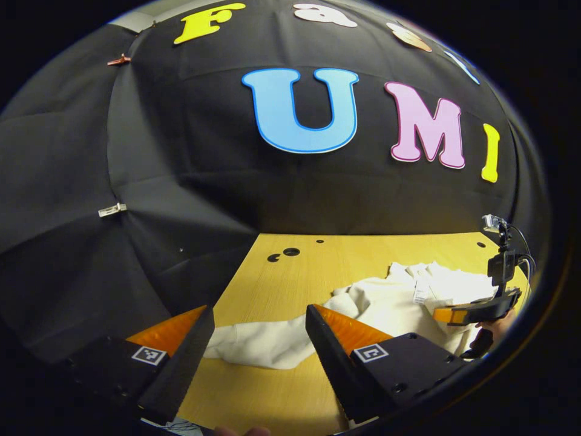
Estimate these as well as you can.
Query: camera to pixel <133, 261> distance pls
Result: 0.464 metres.
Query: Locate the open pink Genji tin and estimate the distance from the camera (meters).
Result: I can't see the open pink Genji tin here.
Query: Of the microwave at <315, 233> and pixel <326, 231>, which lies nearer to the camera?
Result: I don't see the microwave anywhere in the frame.
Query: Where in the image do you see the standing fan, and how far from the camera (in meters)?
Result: I don't see a standing fan.
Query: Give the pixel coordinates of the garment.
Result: <391, 303>
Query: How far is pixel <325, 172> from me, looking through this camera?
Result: 0.574 metres.
